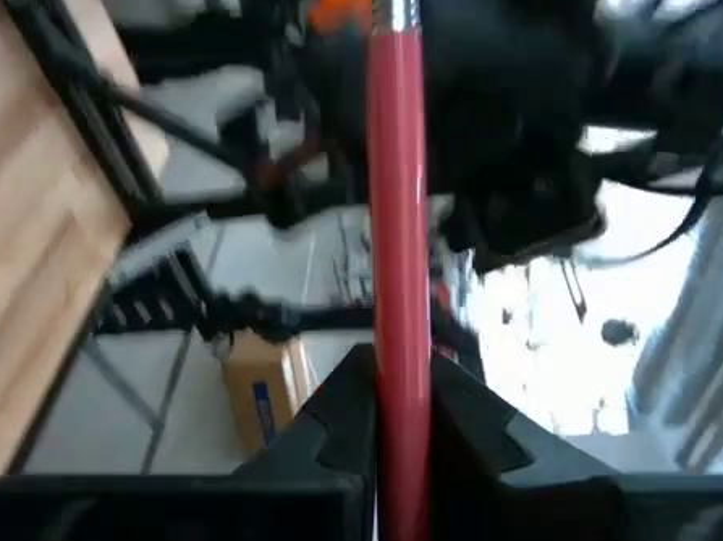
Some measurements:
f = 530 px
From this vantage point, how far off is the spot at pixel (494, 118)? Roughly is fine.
In this image, the depth of the spot at pixel (494, 118) is roughly 0.20 m.
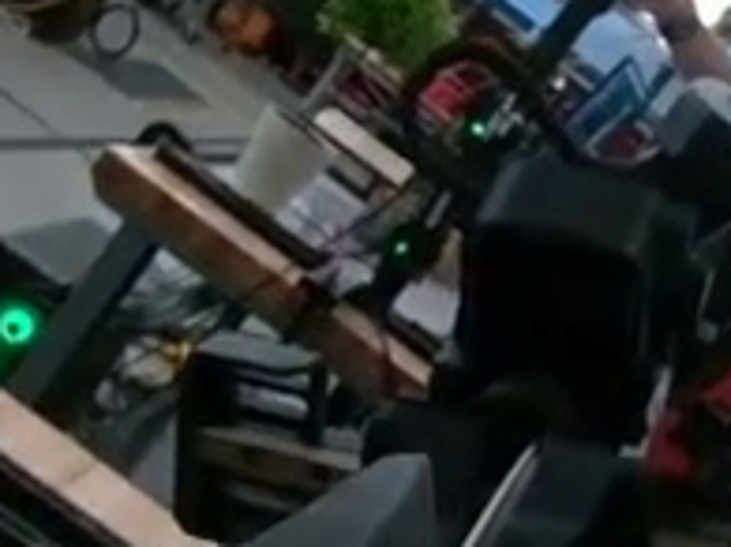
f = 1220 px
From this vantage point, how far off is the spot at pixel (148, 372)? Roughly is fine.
In this image, the depth of the spot at pixel (148, 372) is roughly 3.06 m.
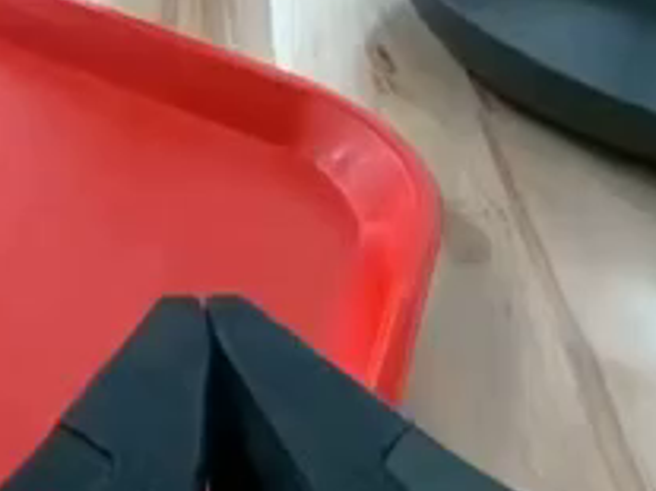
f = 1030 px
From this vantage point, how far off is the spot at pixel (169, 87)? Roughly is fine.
In this image, the depth of the spot at pixel (169, 87) is roughly 0.39 m.
